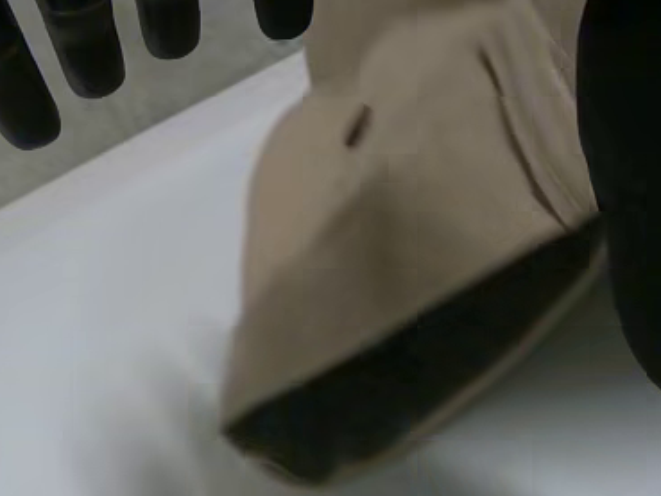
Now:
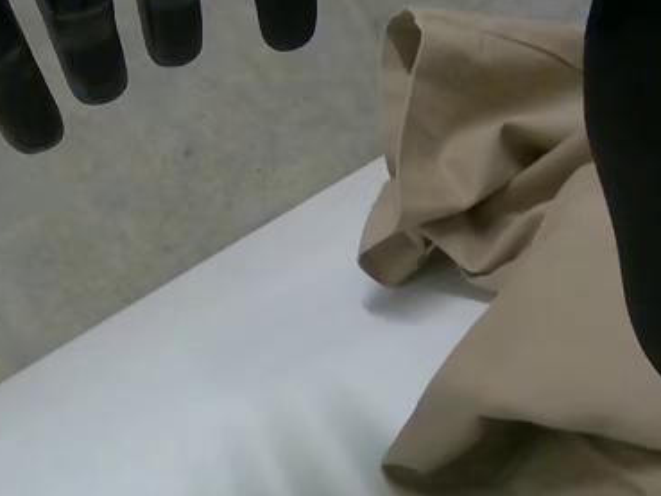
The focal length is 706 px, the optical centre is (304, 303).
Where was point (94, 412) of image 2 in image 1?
out of view
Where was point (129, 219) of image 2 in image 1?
out of view
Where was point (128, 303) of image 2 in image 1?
out of view
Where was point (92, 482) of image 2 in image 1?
out of view
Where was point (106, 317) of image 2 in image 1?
out of view
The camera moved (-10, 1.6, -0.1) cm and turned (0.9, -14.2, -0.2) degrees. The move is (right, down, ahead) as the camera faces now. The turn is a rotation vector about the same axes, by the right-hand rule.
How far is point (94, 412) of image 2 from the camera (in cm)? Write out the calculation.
Match in image 1: out of view, so can't triangulate
Depth by eye ≈ 49.2 cm
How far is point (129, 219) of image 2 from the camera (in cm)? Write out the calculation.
Match in image 1: out of view, so can't triangulate
Depth by eye ≈ 68.1 cm
